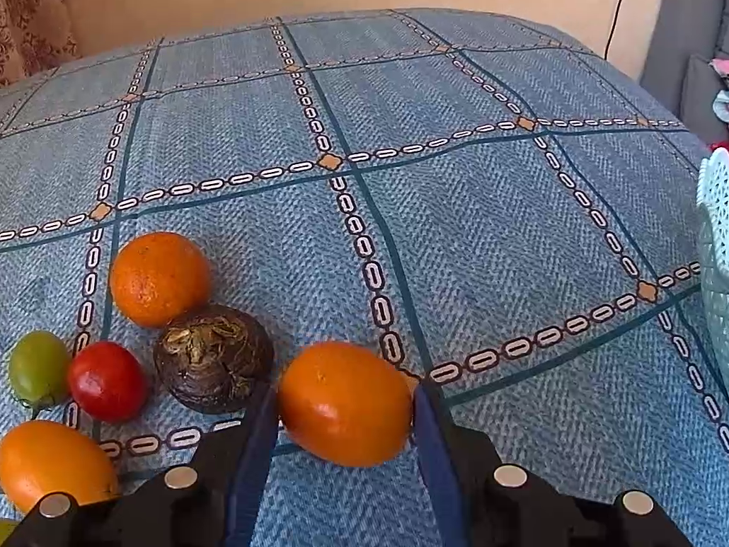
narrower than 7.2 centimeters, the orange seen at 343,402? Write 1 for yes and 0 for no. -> 1
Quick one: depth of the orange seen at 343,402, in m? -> 0.11 meters
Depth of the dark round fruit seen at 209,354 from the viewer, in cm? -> 13 centimeters
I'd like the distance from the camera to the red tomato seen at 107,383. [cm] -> 13 centimeters
